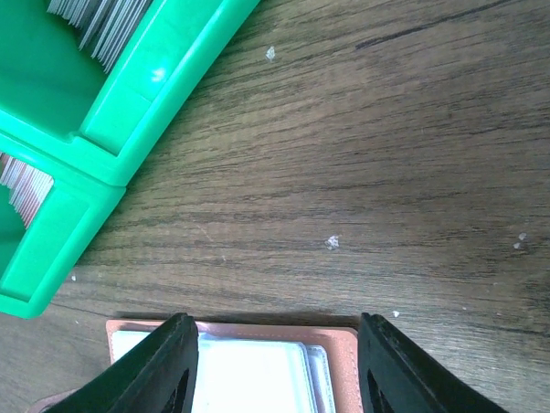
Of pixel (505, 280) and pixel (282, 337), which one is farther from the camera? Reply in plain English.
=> Probably pixel (282, 337).
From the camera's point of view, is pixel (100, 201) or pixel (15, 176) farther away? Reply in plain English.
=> Pixel (15, 176) is the farther one.
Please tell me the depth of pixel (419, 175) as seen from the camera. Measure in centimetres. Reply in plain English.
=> The camera is 12.6 cm from pixel (419, 175).
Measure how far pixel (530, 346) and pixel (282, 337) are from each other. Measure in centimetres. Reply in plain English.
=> About 8.9 cm.
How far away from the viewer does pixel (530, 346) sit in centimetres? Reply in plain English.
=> Roughly 11.1 cm from the viewpoint.
